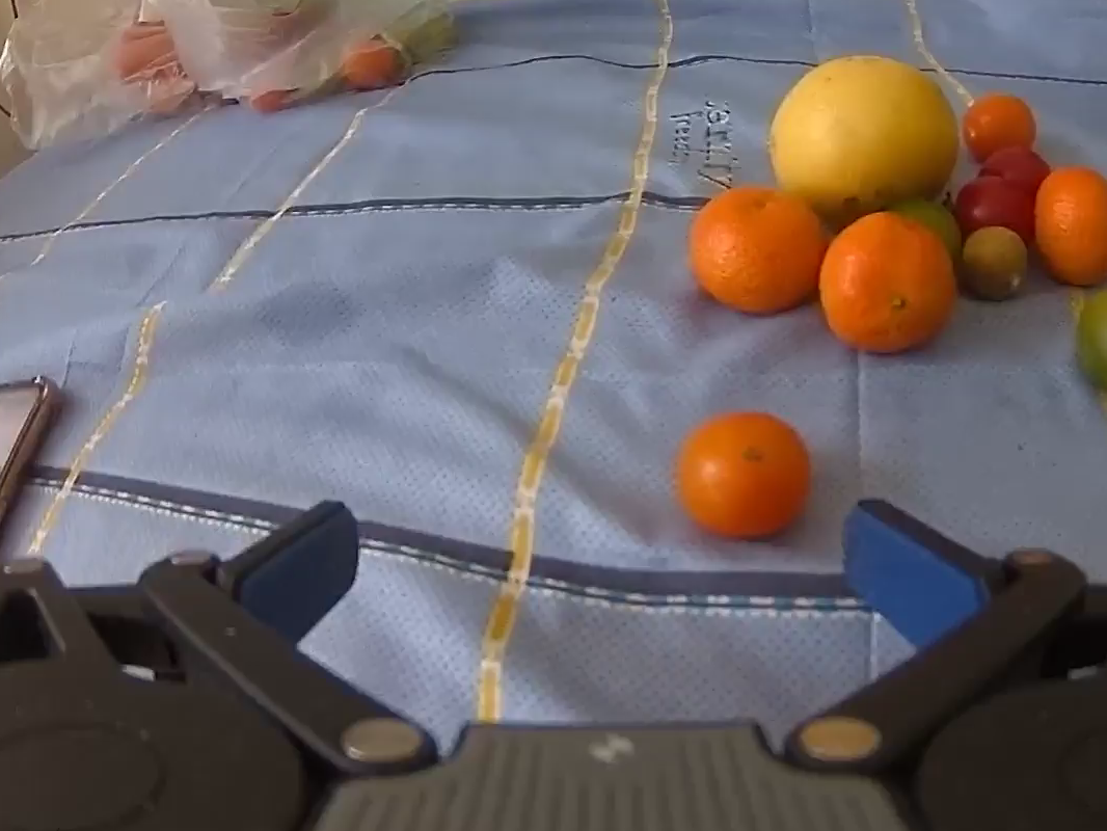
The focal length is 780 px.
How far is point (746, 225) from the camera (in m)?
0.223
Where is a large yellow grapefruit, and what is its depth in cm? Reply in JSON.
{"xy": [865, 132], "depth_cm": 22.6}
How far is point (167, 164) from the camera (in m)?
0.395
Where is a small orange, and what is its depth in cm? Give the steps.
Location: (745, 465)
Edges: (675, 475), (809, 475)
Span in pixels = 809 - 675 = 134 px
Physical span: about 3.0 cm
Depth = focal length * physical span / span in pixels = 780 * 3.0 / 134 = 17.5 cm
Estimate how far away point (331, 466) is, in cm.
20.4
